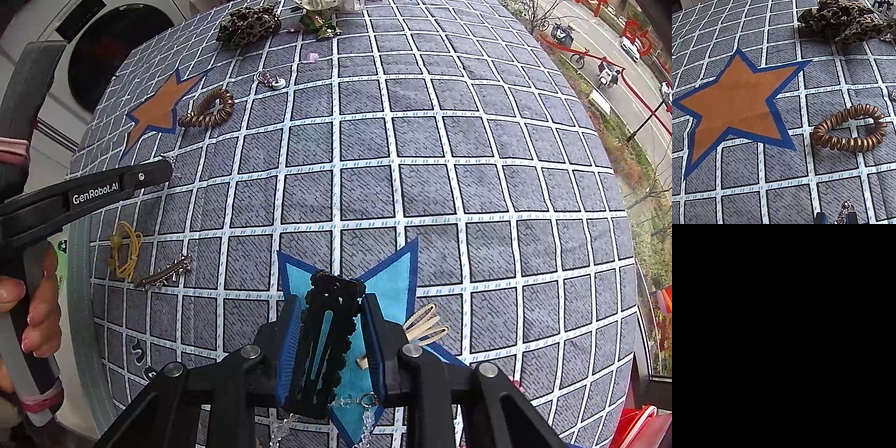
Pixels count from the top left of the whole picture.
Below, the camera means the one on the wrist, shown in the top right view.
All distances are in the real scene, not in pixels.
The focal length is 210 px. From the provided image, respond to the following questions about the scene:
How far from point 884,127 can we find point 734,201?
0.443 feet

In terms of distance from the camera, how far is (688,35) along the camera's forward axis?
31.7cm

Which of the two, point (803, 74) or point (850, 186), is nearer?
point (850, 186)

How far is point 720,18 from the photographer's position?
1.074 feet

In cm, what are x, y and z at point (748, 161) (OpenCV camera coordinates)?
(-3.1, 4.0, 16.8)

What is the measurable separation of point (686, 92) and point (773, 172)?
0.15 metres

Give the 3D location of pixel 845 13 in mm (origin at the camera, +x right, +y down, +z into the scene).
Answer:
(61, -118, 214)

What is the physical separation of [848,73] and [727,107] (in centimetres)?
12.7

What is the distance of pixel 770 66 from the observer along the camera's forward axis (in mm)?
226

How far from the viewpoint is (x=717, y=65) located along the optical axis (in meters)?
0.25

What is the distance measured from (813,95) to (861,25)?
0.296 ft

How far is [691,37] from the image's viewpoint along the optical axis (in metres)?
0.31

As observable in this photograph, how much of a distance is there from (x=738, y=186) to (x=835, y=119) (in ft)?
0.31

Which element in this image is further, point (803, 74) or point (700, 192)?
point (803, 74)

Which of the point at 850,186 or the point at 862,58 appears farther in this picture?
the point at 862,58

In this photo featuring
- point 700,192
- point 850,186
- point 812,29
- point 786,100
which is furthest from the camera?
point 812,29

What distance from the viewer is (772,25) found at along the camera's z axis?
0.909ft

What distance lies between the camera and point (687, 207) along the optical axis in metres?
0.15

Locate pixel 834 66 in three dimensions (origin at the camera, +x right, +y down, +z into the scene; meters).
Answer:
(0.050, -0.050, 0.212)

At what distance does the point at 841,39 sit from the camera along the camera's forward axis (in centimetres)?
20.3

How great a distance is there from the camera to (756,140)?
0.583 feet

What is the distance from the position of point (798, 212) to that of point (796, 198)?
0.035 ft

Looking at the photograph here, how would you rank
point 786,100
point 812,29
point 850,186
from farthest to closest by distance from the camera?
point 812,29 → point 786,100 → point 850,186
